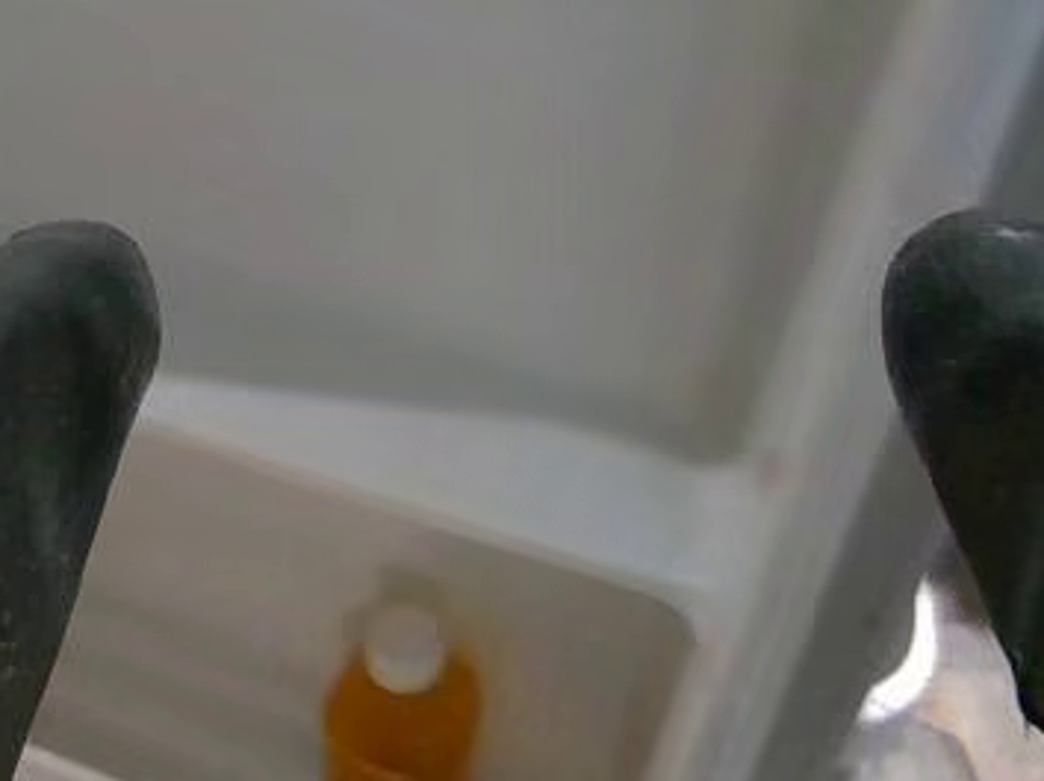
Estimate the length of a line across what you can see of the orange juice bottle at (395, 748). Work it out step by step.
Actual size ≈ 6.4 cm
Edges: (324, 738), (470, 760)
Apparent size = √((470 - 324)² + (760 - 738)²) = 148 px
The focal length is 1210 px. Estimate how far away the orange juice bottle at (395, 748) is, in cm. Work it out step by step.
Depth = focal length · actual size / apparent size = 1210 · 6.4 / 148 = 52.3 cm
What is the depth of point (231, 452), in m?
0.373
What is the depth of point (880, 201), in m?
0.279
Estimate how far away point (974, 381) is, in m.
0.088
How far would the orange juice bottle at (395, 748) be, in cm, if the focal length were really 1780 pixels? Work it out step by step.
Depth = focal length · actual size / apparent size = 1780 · 6.4 / 148 = 77.0 cm
